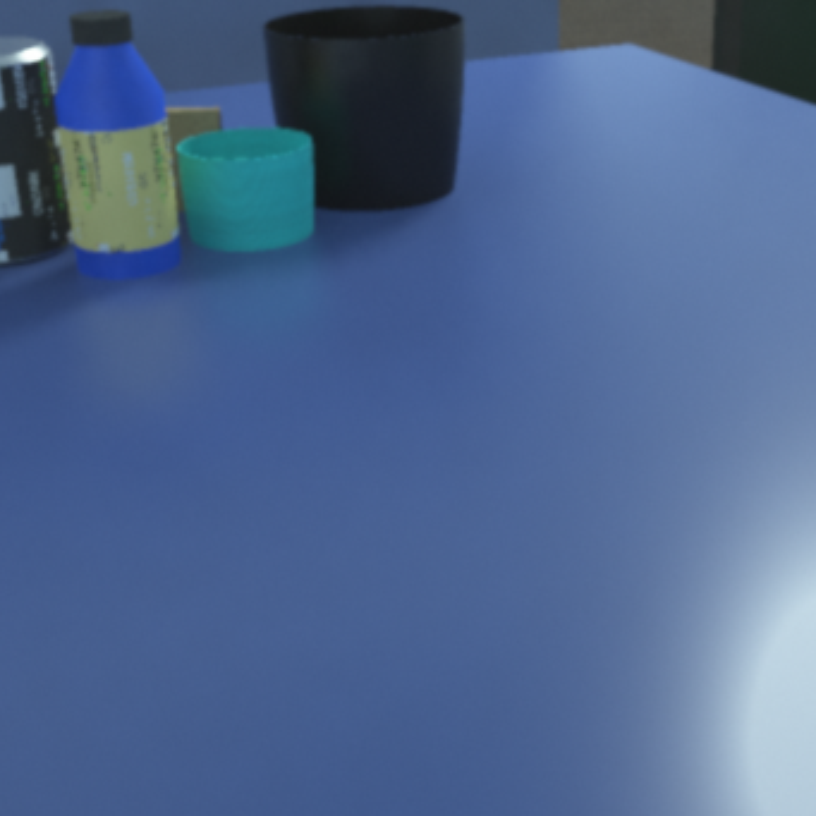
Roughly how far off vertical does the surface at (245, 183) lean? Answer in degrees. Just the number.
1
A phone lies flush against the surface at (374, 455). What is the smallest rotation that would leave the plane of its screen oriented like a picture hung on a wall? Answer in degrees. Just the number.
90
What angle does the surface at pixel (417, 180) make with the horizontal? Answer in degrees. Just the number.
82
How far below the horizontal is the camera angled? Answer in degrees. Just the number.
24
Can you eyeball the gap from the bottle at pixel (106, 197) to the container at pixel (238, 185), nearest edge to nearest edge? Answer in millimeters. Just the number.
14
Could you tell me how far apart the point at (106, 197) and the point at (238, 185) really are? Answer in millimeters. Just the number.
74
